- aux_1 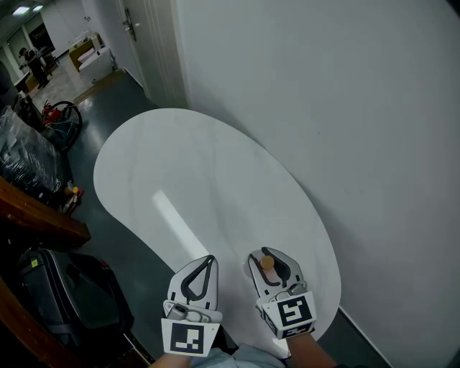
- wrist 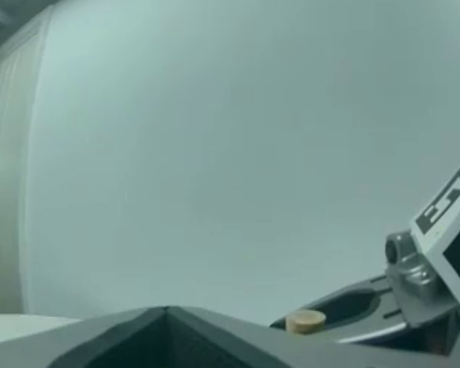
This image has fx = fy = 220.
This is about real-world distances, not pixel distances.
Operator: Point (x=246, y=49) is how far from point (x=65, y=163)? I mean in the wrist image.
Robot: 52.9cm
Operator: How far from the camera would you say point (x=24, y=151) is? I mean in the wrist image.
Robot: 50.5cm
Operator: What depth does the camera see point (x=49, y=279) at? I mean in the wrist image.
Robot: 44.5cm
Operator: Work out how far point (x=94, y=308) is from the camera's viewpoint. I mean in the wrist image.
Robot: 42.1cm
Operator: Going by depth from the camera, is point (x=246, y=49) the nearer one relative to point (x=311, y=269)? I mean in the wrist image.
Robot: no
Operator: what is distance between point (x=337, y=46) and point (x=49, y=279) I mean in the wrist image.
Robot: 91.7cm
